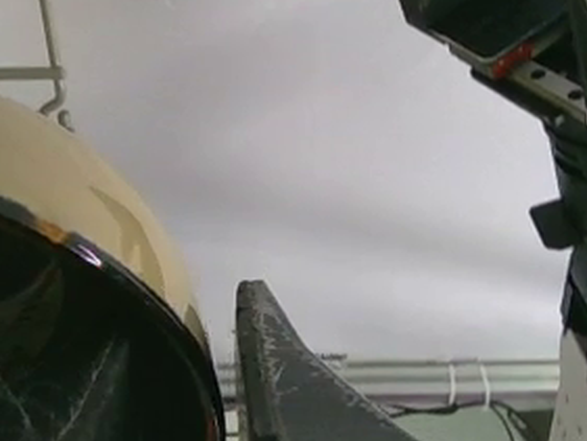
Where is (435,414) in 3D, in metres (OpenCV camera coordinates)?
(0.150, 0.206, 0.896)

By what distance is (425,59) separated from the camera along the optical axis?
2.038 ft

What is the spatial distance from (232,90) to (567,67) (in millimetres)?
349

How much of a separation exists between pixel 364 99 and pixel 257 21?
0.364 feet

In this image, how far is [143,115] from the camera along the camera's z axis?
65.5 cm

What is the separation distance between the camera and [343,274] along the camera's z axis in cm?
80.5

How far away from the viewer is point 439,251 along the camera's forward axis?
78.3cm

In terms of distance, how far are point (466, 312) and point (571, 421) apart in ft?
1.24

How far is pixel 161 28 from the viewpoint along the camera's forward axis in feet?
1.95

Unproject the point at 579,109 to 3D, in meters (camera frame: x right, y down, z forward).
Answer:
(0.108, -0.042, 0.313)

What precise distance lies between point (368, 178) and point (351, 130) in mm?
57

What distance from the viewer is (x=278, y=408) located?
88 mm

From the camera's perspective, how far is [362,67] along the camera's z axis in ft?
2.05

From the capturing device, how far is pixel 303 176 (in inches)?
27.86

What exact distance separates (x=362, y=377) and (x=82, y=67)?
1.535ft

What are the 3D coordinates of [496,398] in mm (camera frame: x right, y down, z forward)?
(214, 187, 895)

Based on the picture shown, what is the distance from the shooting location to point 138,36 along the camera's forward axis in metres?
0.60

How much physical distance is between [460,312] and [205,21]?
1.398 feet
